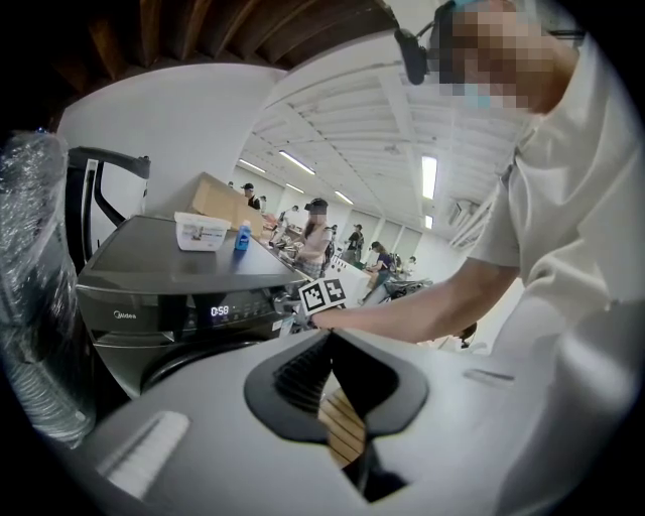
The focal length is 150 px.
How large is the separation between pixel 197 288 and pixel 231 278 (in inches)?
3.79

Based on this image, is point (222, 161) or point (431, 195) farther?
point (431, 195)

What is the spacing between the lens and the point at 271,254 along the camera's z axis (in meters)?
0.64

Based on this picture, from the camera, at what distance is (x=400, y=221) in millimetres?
4369

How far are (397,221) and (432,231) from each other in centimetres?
114.4

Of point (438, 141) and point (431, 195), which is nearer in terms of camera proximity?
point (438, 141)

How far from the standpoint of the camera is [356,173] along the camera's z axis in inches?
141.95

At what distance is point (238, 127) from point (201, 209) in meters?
1.13

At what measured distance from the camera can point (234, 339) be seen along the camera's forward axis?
0.34 meters

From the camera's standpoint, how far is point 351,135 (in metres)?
2.19

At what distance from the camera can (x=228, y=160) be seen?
1.28 m

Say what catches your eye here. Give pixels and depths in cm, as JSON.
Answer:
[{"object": "lit display", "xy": [220, 311], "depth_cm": 29.1}]

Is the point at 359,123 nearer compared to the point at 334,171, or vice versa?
the point at 359,123

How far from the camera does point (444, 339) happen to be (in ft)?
5.48

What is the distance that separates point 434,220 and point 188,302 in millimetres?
5171

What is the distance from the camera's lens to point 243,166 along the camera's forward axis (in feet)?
15.08

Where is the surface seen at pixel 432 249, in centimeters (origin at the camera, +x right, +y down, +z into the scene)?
(313.7, -17.7, 390.5)

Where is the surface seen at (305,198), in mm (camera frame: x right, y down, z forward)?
(-638, -1862, 4705)
